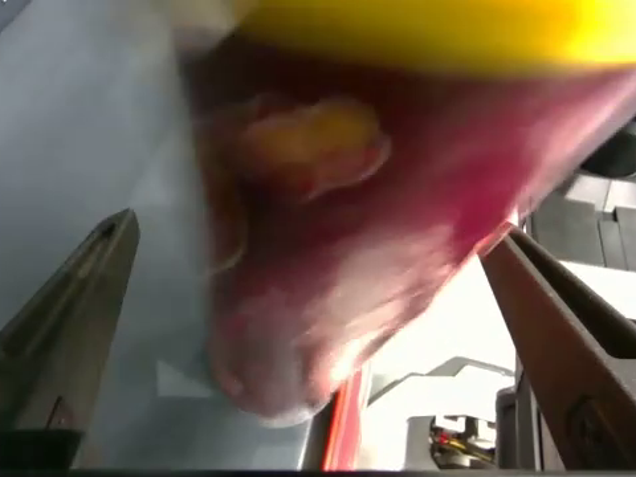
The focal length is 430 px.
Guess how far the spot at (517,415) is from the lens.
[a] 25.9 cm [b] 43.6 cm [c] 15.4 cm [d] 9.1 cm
b
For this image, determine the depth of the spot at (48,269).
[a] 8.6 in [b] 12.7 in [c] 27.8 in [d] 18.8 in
a
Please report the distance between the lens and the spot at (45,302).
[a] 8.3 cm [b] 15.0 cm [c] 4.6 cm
a
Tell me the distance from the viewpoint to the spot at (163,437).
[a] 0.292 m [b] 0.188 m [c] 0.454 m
b
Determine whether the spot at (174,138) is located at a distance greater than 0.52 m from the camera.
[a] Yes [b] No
b
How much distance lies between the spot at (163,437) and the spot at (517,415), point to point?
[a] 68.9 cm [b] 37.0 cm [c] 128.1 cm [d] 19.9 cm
b
